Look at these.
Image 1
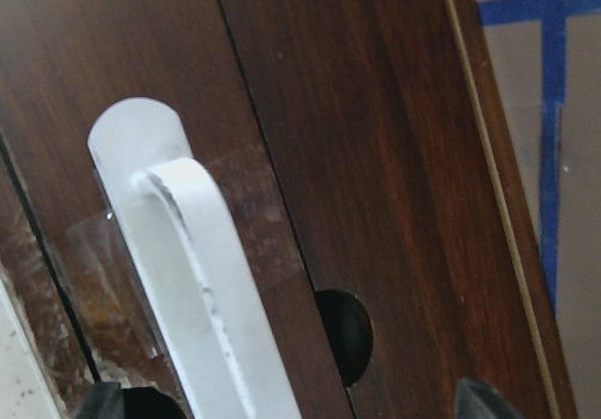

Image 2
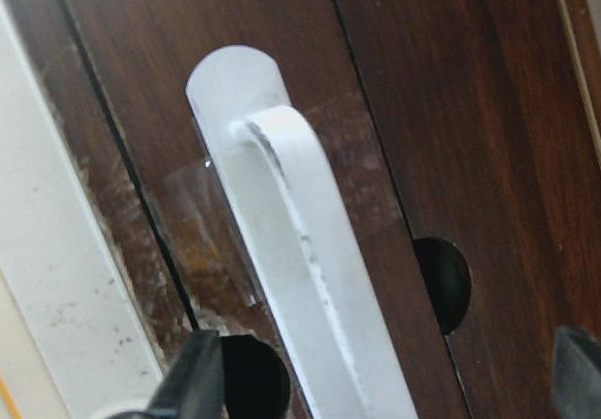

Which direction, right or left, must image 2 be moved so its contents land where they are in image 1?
left
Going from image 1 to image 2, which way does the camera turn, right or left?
left
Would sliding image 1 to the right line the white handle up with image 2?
yes
